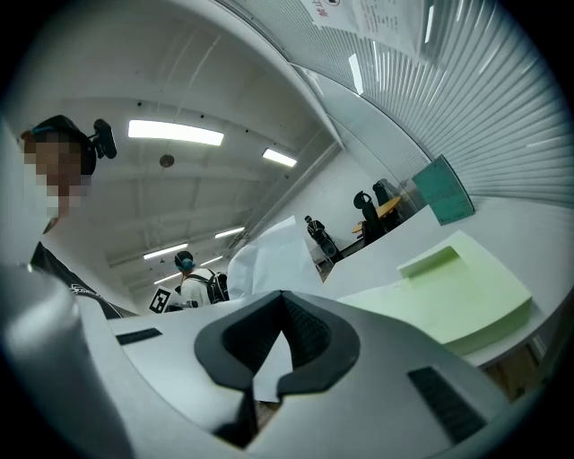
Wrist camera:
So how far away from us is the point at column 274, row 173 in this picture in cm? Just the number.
468
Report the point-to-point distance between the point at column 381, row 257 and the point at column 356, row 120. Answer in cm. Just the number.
136
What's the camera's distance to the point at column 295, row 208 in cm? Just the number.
520
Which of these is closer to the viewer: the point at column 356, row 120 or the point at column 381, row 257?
point at column 381, row 257
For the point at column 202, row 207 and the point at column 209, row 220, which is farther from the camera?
point at column 209, row 220
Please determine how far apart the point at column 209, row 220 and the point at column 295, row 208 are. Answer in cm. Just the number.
329
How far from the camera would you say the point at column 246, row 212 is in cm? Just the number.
586
